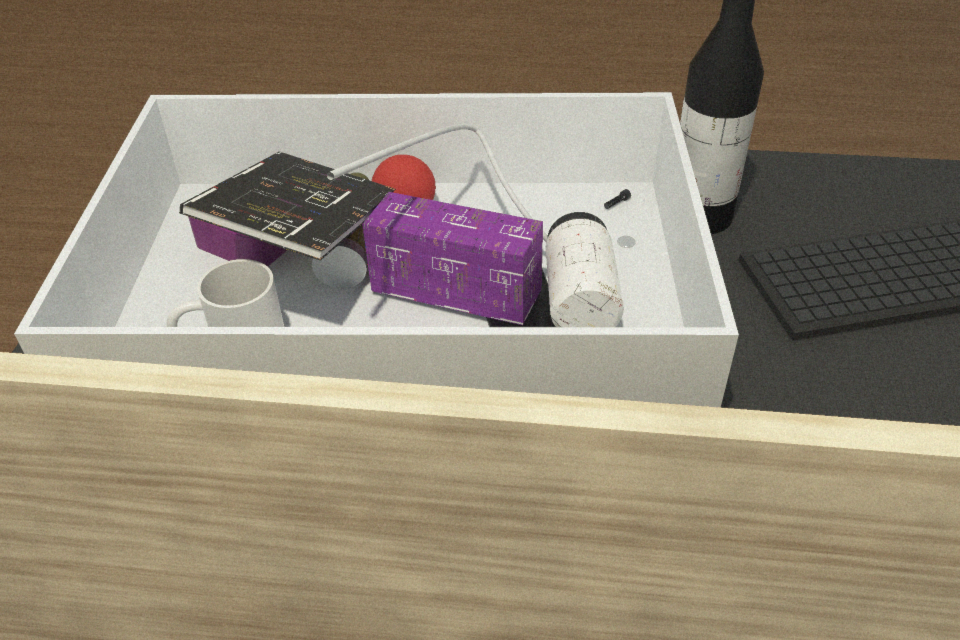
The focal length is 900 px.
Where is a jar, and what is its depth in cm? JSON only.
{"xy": [582, 273], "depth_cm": 84.4}
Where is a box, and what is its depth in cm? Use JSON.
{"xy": [455, 256], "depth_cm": 88.2}
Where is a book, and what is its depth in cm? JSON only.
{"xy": [289, 204], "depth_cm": 87.5}
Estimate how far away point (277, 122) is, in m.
1.059
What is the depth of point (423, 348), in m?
0.757
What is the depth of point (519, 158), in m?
1.087
